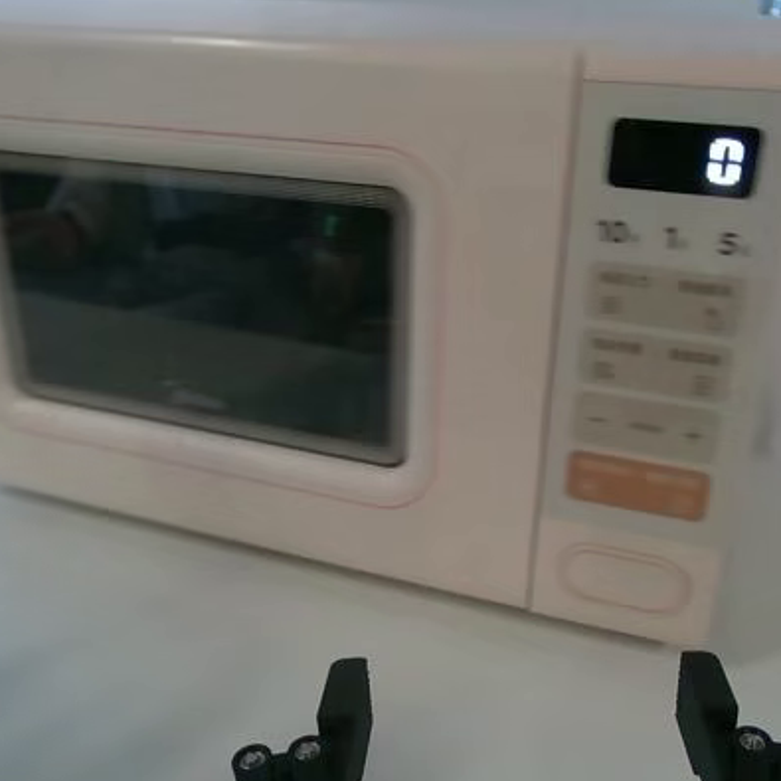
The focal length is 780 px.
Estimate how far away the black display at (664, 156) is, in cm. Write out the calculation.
Physical size ≈ 5.1 cm
Endpoints: (611, 152), (757, 163)
Size in pixels = sqrt((757 - 611)^2 + (163 - 152)^2) = 146 px
Depth = focal length * physical size / size in pixels = 780 * 5.1 / 146 = 27.2 cm
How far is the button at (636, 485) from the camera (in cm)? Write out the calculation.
Physical size ≈ 5.8 cm
Endpoints: (568, 473), (708, 499)
Size in pixels = sqrt((708 - 568)^2 + (499 - 473)^2) = 142 px
Depth = focal length * physical size / size in pixels = 780 * 5.8 / 142 = 31.9 cm
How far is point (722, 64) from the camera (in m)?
0.26
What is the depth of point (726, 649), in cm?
36.6
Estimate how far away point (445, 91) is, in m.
0.29
